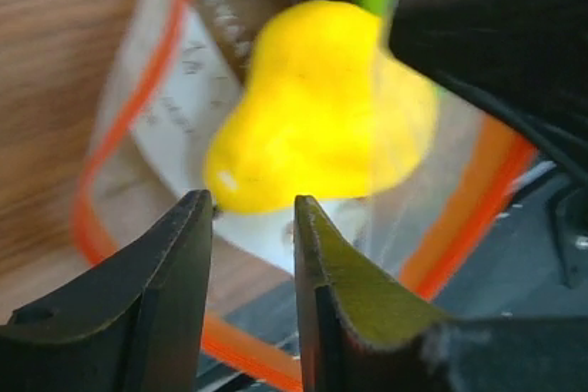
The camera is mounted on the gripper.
Would you say the yellow pear located at <316, 117> is left or right of the gripper?
Answer: Right.
how far is the yellow pear located at <316, 117> in front of gripper along the direction its pointing
Use cm.
Answer: 4.1 centimetres.
